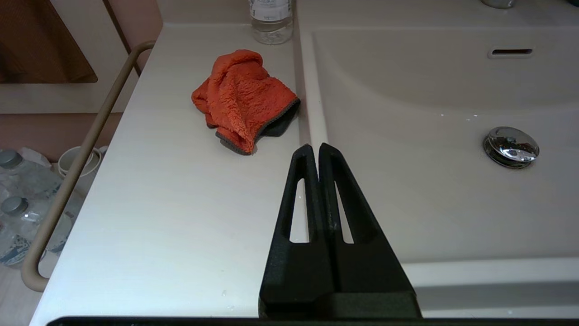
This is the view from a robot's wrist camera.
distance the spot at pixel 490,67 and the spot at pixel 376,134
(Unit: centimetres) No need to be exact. 20cm
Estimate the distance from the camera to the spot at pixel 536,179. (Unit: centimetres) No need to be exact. 39cm
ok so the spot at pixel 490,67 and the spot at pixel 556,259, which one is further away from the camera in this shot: the spot at pixel 490,67
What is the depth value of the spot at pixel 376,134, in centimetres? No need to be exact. 41cm
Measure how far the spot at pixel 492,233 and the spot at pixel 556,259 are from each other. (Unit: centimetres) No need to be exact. 14cm
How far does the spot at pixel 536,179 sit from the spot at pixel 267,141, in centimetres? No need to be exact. 36cm
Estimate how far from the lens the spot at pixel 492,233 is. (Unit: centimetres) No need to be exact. 33cm
